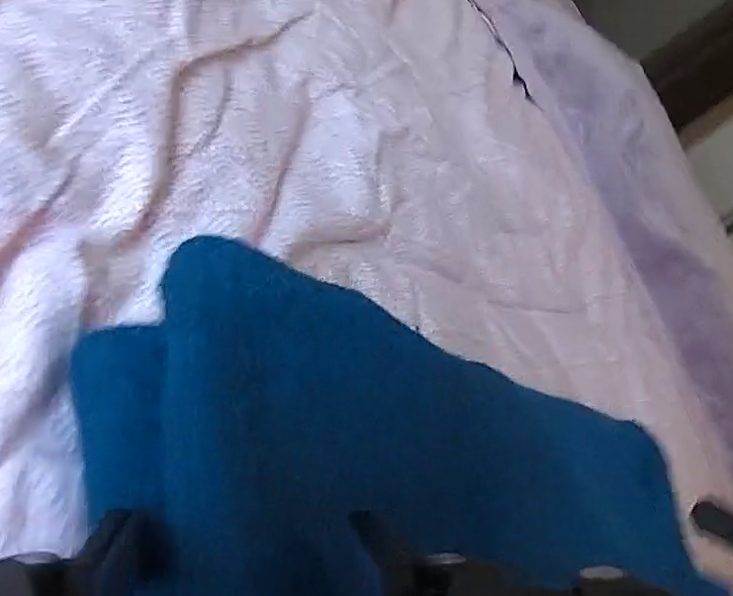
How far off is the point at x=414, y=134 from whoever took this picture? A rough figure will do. Approximately 46 centimetres.
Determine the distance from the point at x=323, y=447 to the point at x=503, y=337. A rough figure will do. It comes to 30 centimetres.
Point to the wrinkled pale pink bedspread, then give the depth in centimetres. x=60, y=63, 24 centimetres
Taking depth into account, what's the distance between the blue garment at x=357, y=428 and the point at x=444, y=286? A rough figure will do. Just about 24 centimetres.
